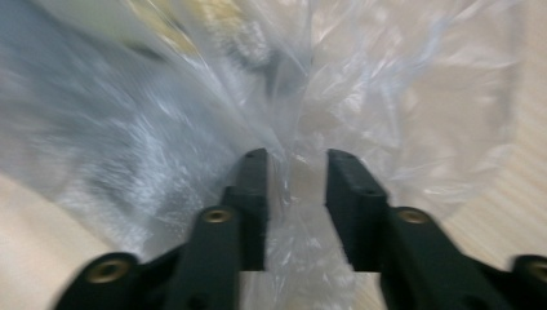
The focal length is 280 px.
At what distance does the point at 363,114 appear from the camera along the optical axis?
0.170 meters

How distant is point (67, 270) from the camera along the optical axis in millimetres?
131

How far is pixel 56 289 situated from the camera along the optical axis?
0.424ft

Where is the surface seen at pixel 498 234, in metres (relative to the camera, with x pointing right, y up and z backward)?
(0.121, -0.043, -0.150)

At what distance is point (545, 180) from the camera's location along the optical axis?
0.160m

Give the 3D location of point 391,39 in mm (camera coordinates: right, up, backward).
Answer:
(78, 76, -184)

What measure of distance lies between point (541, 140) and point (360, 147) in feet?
0.357

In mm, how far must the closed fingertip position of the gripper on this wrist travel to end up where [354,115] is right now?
76

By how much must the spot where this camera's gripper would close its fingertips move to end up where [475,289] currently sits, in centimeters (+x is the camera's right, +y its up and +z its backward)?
(2.7, -1.7, 6.3)

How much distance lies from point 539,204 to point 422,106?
8.3 cm

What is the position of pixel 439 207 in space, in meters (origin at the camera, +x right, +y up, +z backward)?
(0.090, -0.028, -0.150)

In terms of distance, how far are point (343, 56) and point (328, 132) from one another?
52 millimetres

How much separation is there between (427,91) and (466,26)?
5.7 centimetres

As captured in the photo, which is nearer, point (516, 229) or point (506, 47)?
point (516, 229)

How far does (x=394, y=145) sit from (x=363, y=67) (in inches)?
2.07

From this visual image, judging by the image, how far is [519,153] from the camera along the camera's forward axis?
0.538 ft

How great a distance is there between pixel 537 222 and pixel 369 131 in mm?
102

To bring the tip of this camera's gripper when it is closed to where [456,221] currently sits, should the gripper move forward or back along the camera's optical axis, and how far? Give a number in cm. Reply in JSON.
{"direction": "forward", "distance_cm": 3.8}

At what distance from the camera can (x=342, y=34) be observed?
181mm

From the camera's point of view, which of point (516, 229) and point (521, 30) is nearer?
point (516, 229)

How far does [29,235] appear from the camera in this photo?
0.135 metres

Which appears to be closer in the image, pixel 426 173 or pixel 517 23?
pixel 426 173

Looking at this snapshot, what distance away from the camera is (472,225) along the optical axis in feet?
0.493

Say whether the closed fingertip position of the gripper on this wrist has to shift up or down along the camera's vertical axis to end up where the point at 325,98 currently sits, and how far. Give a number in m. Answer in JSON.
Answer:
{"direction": "up", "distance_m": 0.040}

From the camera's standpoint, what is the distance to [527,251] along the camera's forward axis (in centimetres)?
14.8
